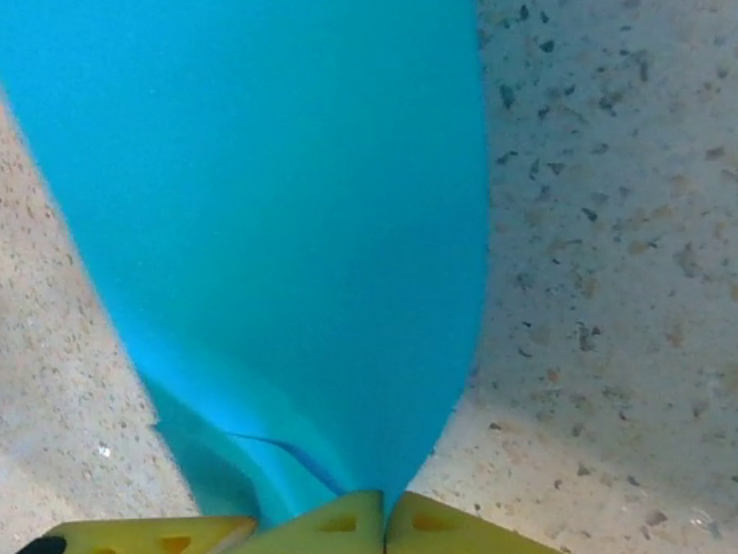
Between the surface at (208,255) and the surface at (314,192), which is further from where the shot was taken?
surface at (208,255)
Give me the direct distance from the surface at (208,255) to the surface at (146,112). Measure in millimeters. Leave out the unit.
35
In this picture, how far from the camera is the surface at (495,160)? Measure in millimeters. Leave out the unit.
96
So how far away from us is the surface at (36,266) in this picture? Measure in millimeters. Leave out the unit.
221
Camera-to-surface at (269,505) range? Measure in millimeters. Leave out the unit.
150
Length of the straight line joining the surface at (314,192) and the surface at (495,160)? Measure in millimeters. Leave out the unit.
36
